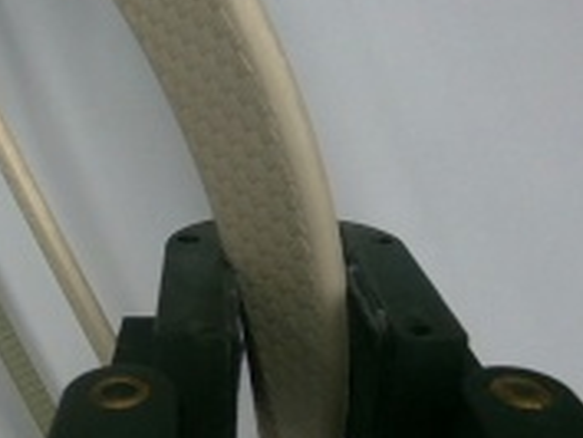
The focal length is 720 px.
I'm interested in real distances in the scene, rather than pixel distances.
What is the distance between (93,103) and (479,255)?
0.13 metres

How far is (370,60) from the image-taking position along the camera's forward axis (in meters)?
0.24

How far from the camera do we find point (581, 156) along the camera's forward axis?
25.9 centimetres

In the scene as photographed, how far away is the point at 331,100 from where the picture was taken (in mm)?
229

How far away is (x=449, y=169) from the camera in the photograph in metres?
0.24

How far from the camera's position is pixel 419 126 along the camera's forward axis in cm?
23.8

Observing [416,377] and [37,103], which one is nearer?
[416,377]

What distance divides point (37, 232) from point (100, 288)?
24 millimetres

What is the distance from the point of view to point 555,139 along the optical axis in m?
0.26

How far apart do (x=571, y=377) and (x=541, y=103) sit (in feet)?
0.31

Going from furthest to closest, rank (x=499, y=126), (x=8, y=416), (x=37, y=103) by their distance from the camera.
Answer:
(x=499, y=126), (x=37, y=103), (x=8, y=416)

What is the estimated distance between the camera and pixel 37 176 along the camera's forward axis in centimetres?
18.9

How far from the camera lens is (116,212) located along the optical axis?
19.4 centimetres

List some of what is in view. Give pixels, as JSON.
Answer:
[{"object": "hanger", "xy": [245, 120]}]

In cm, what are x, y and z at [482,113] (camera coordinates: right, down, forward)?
(6.3, -3.5, 24.9)

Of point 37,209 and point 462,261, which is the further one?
point 462,261

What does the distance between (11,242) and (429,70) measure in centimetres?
14.6

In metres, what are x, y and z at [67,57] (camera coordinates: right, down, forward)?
(-0.065, -0.046, 0.201)
